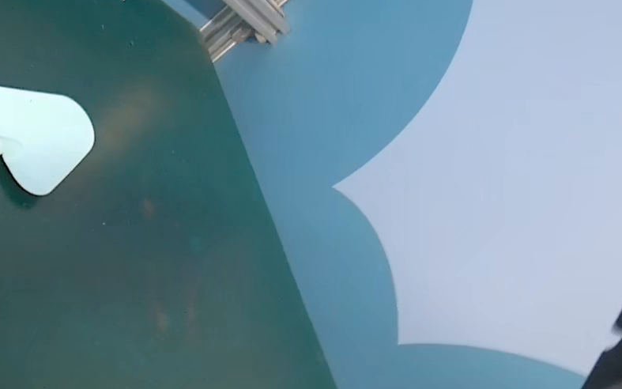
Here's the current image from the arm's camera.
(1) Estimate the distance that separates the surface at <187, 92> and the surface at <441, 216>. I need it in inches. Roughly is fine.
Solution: 13
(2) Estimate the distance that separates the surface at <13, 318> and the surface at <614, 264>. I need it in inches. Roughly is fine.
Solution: 24
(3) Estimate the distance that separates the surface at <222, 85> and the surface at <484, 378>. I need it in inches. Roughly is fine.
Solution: 19
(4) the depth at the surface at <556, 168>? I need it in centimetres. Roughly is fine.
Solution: 70
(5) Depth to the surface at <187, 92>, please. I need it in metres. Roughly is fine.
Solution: 0.64
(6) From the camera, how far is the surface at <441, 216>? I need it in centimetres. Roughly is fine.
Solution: 71
